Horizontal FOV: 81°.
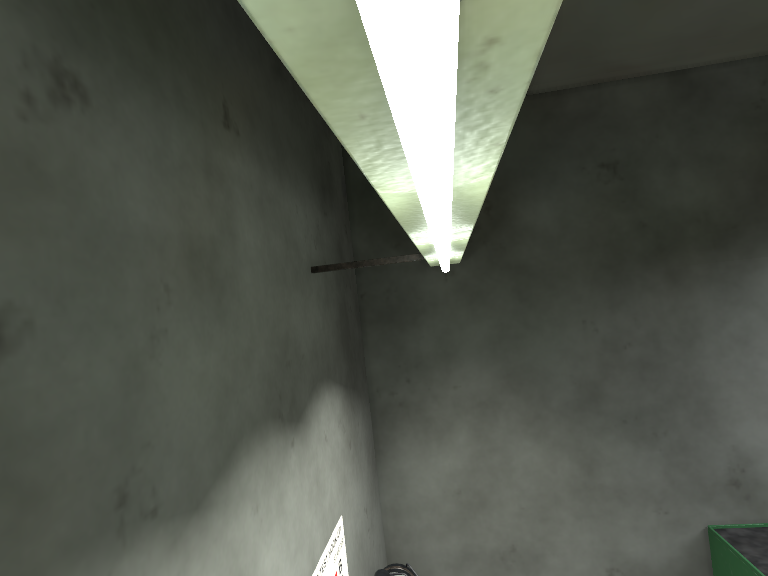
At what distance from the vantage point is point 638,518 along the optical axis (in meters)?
1.829

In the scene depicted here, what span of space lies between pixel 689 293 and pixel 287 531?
1741mm

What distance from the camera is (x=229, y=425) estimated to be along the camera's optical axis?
0.781m

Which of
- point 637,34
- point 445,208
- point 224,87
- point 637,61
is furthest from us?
point 637,61

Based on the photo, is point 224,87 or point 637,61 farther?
point 637,61

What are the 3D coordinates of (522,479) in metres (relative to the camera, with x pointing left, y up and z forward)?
(-0.585, -0.809, 1.896)

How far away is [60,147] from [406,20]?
539mm

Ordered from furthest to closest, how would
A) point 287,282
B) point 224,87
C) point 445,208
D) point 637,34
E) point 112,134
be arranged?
point 637,34 > point 287,282 > point 224,87 > point 112,134 > point 445,208

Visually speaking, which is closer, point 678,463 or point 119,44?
point 119,44

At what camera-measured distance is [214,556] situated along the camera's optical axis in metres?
0.693

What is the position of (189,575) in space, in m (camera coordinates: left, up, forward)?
(0.272, -0.402, 0.628)

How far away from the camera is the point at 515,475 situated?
190.0 cm

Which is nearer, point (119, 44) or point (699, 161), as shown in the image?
point (119, 44)

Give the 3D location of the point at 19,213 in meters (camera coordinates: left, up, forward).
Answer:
(0.354, 0.072, 0.436)

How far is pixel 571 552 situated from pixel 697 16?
79.93 inches

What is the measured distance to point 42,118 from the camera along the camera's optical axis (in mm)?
474

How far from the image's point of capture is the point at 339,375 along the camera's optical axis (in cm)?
154.2

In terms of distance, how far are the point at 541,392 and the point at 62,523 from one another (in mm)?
1757

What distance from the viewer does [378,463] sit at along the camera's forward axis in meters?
1.984

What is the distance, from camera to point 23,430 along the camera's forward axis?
0.415 metres

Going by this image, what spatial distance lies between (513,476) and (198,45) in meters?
1.871

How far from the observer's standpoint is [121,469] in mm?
527

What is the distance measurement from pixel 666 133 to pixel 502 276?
34.28 inches
